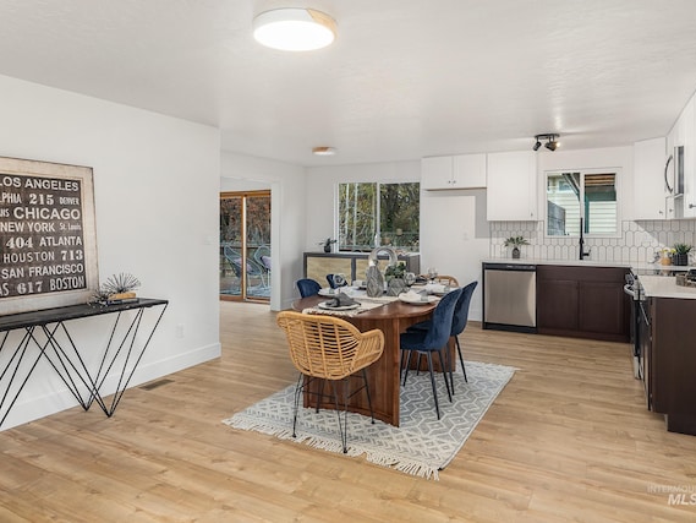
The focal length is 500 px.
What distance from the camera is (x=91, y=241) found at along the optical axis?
3727 mm

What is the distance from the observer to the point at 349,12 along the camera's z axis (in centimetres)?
233

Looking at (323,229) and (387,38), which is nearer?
(387,38)

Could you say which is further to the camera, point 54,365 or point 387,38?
point 54,365

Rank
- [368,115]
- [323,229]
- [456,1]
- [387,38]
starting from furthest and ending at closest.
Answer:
1. [323,229]
2. [368,115]
3. [387,38]
4. [456,1]

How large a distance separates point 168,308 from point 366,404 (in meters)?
2.11

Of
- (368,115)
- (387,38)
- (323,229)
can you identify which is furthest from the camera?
(323,229)

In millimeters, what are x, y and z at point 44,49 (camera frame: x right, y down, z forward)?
(-1704, -1189, 2773)

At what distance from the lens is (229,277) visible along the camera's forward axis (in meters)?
9.20

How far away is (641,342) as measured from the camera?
4.07 m

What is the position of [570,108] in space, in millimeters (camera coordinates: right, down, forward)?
(1842, -1267, 4235)

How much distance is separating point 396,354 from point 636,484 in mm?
1428

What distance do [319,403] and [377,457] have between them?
0.84 m

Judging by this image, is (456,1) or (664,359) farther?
(664,359)

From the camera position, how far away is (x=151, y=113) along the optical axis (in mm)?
4270

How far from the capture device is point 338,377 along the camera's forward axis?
298cm

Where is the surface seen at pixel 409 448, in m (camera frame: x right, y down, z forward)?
(0.36, 1.11, 3.00)

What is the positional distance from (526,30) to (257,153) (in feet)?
15.5

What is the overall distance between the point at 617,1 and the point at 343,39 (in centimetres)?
128

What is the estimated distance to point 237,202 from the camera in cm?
887

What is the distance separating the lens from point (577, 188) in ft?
21.3

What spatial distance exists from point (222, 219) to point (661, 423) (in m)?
7.40

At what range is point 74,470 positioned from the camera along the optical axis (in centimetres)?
269
